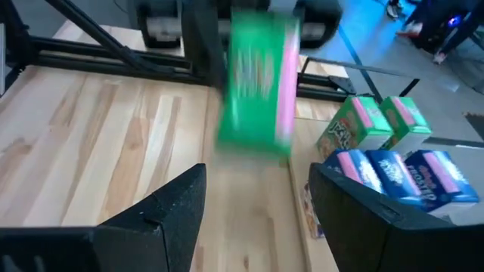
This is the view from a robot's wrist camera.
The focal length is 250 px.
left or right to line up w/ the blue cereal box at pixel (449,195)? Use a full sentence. The blue cereal box at pixel (449,195) is positioned to the gripper's right.
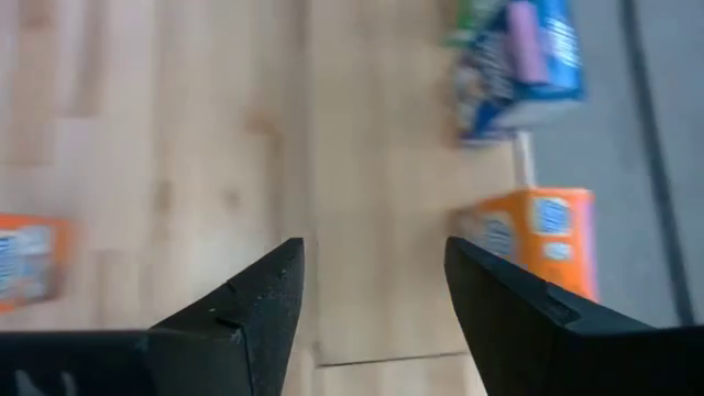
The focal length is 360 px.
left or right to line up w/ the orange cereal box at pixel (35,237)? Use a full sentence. The orange cereal box at pixel (35,237) is positioned to the gripper's left.
